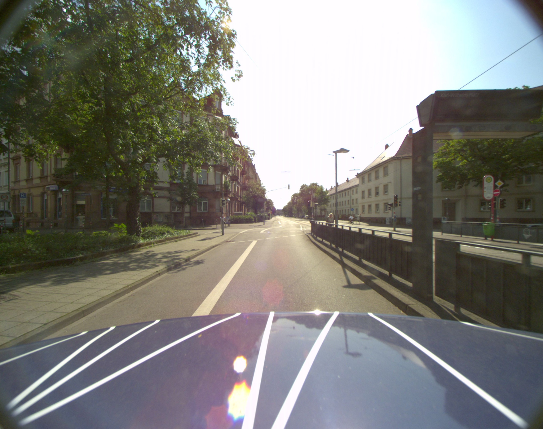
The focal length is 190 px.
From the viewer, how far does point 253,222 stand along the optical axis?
33.1 metres

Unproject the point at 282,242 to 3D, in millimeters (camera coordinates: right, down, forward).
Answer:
(620, 1541, 11597)

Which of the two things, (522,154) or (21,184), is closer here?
(522,154)

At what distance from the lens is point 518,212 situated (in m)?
23.3

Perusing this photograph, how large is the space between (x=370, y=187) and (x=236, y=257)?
117 feet

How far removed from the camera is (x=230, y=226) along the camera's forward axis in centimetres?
2464

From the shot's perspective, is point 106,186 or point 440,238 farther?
point 106,186

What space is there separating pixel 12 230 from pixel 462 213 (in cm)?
4841

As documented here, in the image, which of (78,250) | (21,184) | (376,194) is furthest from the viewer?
(376,194)

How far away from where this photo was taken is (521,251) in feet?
25.5

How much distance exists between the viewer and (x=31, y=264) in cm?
490

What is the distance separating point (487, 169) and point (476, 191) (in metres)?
7.09

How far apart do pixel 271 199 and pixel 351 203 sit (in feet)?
100

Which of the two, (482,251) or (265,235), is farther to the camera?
(265,235)

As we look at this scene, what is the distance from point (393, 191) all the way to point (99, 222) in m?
37.8

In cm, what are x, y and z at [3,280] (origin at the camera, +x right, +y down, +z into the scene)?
(-613, 145, 434)

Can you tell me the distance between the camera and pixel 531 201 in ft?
74.5

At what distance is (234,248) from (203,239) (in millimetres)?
4222

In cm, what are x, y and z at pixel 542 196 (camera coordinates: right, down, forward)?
(3130, -234, 2215)

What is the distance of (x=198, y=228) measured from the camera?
869 inches

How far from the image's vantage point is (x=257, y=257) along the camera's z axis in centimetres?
773

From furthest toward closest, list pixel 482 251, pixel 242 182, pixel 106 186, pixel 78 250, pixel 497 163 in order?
1. pixel 242 182
2. pixel 497 163
3. pixel 106 186
4. pixel 482 251
5. pixel 78 250

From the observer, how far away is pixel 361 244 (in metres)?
5.25
